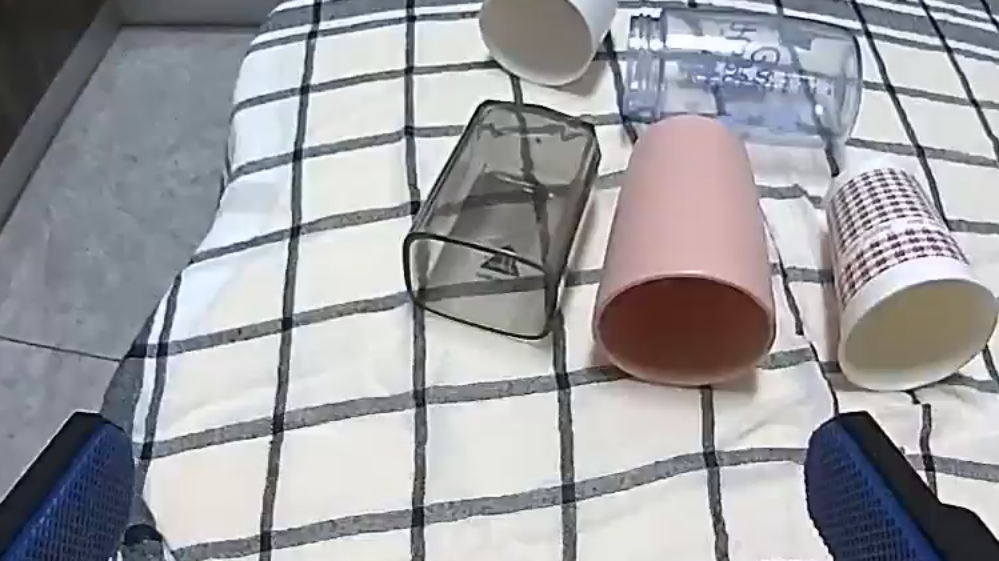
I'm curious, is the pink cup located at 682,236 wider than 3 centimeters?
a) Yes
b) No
a) Yes
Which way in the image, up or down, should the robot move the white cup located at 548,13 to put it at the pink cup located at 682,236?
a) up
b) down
b) down
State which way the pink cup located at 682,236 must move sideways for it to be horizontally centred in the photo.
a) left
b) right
a) left
